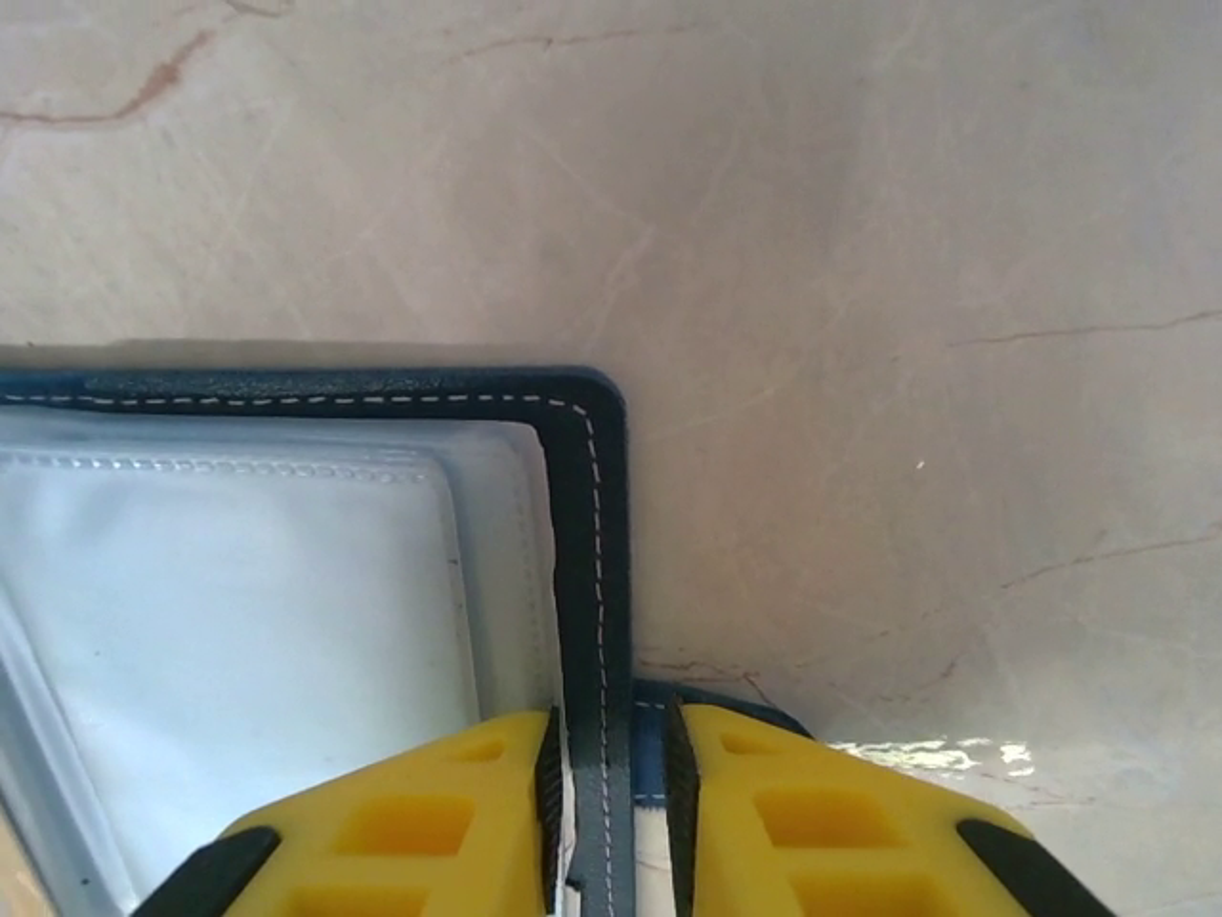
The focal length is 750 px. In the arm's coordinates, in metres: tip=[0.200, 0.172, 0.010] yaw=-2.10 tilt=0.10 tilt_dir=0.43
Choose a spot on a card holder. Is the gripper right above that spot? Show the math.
Card holder: pixel (273, 577)
Where the gripper would land: (616, 724)
Offset right in the picture: about -0.042 m
Offset up in the picture: about 0.021 m
Picture right, in the arm's axes = (cos(yaw), sin(yaw)) = (cos(-2.10), sin(-2.10)) = (-0.505, -0.863)
Picture up, in the arm's axes = (-sin(yaw), cos(yaw)) = (0.863, -0.505)
Move = offset right * picture right + offset up * picture up = -0.042 * (-0.505, -0.863) + 0.021 * (0.863, -0.505) = (0.039, 0.026) m
Target = tip + move = (0.200, 0.172) + (0.039, 0.026) = (0.239, 0.198) m
Length of the move = sqrt(0.039^2 + 0.026^2) = 0.047 m
Lined up (within 0.02 m)? 0.047 >= 0.02, so no
